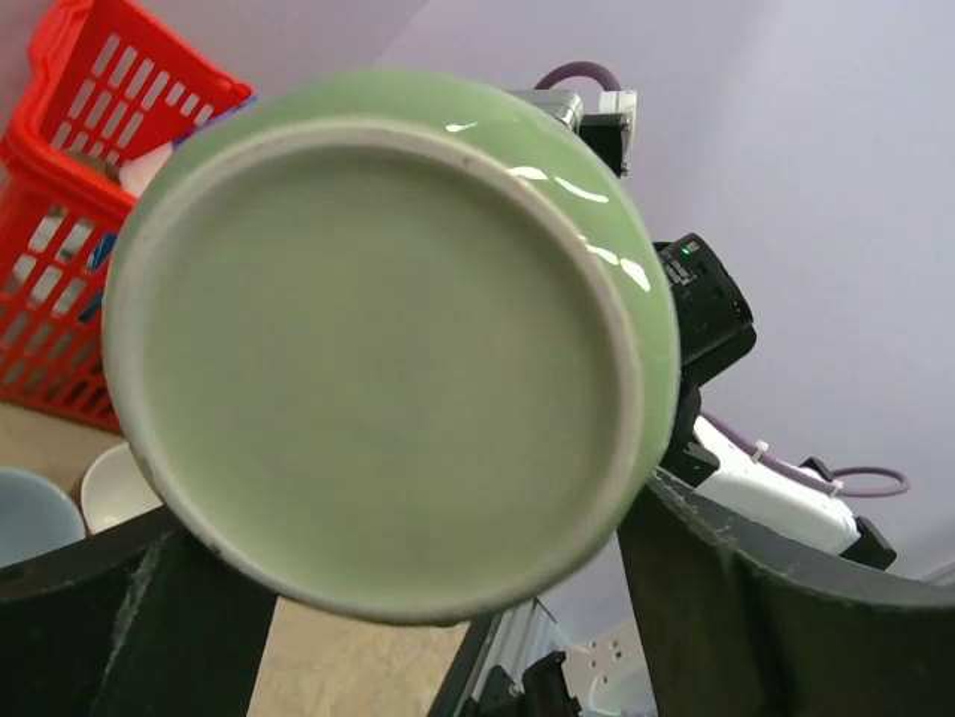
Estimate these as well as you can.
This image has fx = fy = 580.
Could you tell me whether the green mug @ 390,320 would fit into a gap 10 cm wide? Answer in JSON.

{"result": true}

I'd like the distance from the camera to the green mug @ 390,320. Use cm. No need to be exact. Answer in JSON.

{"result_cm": 8}

